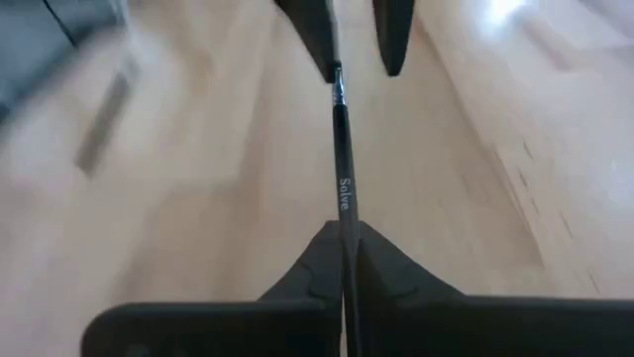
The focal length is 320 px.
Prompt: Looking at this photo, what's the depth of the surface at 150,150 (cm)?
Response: approximately 20.6 cm

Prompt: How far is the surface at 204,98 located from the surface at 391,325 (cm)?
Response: approximately 21.9 cm

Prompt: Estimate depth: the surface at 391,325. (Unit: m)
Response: approximately 0.062 m

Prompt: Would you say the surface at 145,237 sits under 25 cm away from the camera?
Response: yes

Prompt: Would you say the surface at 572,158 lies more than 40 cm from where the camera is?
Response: no

